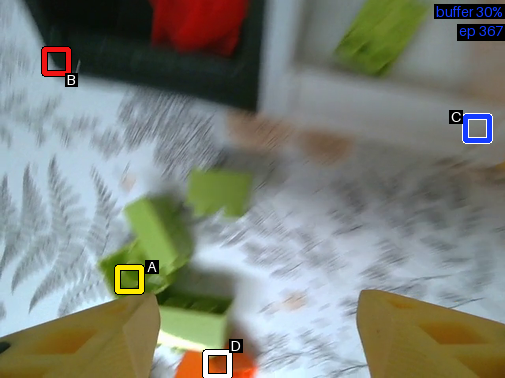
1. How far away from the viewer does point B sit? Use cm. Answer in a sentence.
As far as I can tell, point B is 16.8 cm from the camera.
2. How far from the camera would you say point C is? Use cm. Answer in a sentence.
From the lens, point C is about 13.8 cm away.
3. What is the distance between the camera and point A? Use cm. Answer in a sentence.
In this image, the depth of point A is roughly 17.7 cm.
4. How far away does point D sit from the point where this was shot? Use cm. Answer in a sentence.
The camera sees point D at a depth of 16.5 cm.
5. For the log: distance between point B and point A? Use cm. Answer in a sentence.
From point B to point A it is 12.8 cm.
